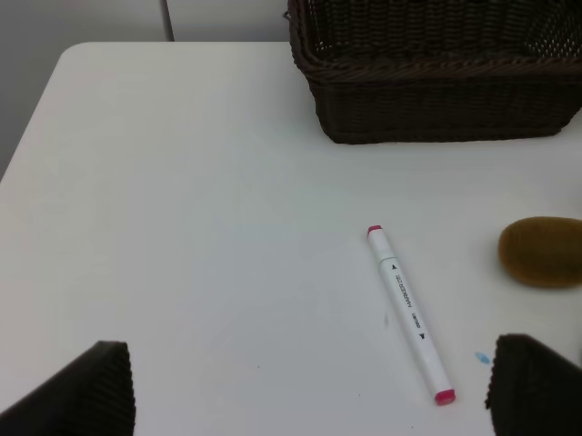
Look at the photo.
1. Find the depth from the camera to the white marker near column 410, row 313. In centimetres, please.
40.5 cm
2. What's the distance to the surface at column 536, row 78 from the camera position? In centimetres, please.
48.1 cm
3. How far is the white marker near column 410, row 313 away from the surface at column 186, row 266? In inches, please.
7.1 in
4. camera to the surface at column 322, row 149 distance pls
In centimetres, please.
55.0 cm
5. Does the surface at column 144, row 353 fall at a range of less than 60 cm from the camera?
Yes
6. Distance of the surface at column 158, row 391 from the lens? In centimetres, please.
38.1 cm
